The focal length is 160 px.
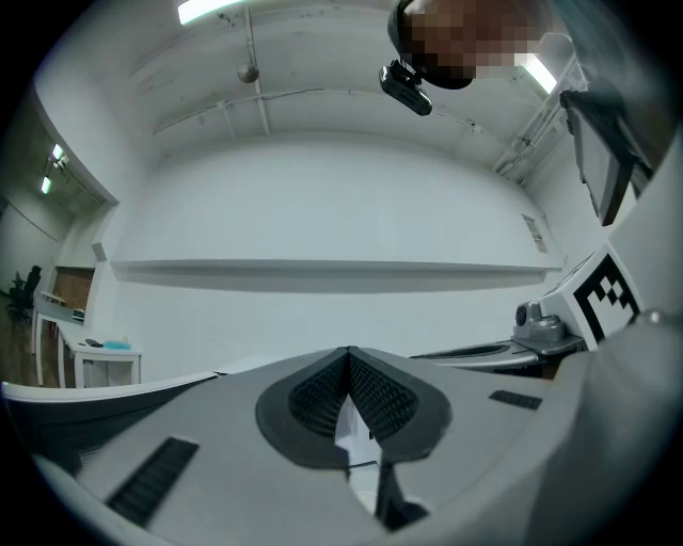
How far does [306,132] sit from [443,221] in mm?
1522

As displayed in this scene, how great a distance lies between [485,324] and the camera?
91.9 cm

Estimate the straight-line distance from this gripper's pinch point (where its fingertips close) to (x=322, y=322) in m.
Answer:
0.799

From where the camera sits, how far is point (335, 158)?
1.155 meters

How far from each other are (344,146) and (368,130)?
1.437 ft

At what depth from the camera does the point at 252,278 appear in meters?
0.908

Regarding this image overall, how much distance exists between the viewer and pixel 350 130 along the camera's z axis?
52.63 inches

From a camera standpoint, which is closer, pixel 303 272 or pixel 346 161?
pixel 303 272

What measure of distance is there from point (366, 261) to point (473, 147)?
2098 millimetres

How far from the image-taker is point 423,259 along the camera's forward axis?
895 mm

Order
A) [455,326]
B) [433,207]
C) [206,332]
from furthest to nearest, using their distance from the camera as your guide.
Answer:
[433,207] → [455,326] → [206,332]

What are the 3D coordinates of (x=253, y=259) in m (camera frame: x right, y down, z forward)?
(-0.492, -0.073, 0.814)

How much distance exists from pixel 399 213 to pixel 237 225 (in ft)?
3.420

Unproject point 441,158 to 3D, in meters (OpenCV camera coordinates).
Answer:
(1.055, -1.238, 1.359)

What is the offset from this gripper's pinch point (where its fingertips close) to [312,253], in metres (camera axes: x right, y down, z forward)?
(-0.175, -0.159, 0.741)

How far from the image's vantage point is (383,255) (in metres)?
0.881

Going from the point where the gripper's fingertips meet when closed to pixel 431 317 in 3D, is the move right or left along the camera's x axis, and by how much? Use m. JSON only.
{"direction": "right", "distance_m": 0.548}

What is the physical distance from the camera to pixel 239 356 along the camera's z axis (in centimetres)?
75.3

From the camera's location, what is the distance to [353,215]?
3.139 feet

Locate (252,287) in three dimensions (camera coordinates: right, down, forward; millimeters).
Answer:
(-546, 87, 891)

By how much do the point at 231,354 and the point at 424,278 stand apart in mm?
1274

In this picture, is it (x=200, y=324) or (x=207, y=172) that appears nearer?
(x=200, y=324)

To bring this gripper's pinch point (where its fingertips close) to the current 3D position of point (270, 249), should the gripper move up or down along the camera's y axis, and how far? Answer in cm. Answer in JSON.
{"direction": "up", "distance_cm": 18.6}

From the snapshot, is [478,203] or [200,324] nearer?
[200,324]

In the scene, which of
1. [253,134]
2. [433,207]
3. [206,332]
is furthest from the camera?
[253,134]

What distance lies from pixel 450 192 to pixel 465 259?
0.658m

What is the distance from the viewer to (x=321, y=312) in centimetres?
88.3
